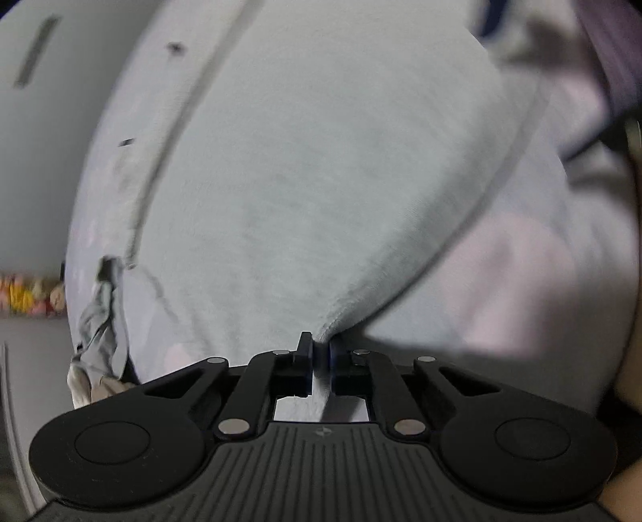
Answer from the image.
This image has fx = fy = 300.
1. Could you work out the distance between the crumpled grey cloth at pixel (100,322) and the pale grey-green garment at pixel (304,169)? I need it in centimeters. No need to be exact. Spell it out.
Thirty-nine centimetres
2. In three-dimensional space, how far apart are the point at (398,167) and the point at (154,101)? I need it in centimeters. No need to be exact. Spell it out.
Forty centimetres
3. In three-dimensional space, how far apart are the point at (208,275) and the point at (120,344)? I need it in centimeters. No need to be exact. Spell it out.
Twenty-five centimetres
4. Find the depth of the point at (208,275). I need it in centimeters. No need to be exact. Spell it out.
Twenty-one centimetres
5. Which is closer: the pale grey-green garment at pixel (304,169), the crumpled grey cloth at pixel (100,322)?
The pale grey-green garment
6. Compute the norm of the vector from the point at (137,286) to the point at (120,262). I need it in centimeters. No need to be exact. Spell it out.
Eight centimetres
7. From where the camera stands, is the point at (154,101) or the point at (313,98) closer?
The point at (313,98)
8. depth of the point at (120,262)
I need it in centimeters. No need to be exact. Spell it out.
Thirty-four centimetres
